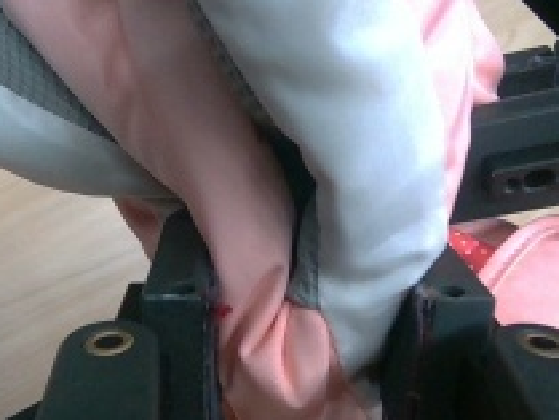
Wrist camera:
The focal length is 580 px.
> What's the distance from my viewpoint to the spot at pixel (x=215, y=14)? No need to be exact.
The depth is 7 cm.
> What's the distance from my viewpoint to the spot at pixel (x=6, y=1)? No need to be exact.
The depth is 8 cm.
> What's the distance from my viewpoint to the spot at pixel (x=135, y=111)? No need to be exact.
The depth is 8 cm.
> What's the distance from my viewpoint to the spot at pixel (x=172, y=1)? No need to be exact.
The depth is 8 cm.
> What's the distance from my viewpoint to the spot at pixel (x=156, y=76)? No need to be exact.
The depth is 8 cm.
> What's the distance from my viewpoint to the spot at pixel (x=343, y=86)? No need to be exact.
The depth is 7 cm.
